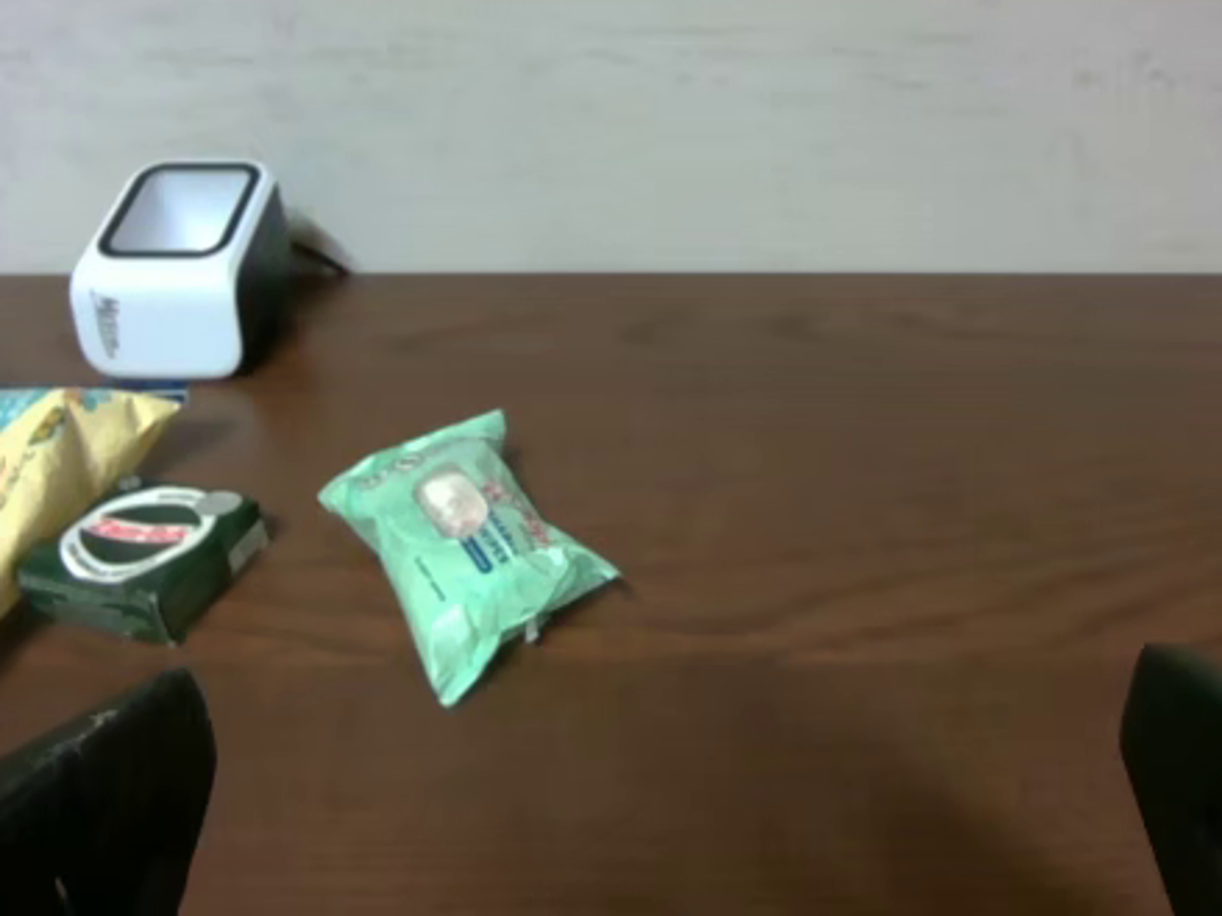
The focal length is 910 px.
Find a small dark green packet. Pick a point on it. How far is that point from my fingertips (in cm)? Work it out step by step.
Where the fingertips would meet: pixel (644, 742), depth: about 9.5 cm
Small dark green packet: pixel (148, 555), depth: about 33.2 cm
Forward = object depth - fingertip depth = 33.2 - 9.5 = 23.7 cm
Right of the fingertips: about -18.4 cm
Down from the fingertips: about 1.9 cm
Total distance = sqrt(forward^2 + right^2 + down^2) = sqrt(23.7^2 + (-18.4)^2 + 1.9^2) = 30.1 cm
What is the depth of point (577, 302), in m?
0.580
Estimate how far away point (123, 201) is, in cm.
50.6
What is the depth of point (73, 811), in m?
0.072
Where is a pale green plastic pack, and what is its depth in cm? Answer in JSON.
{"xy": [491, 569], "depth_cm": 31.6}
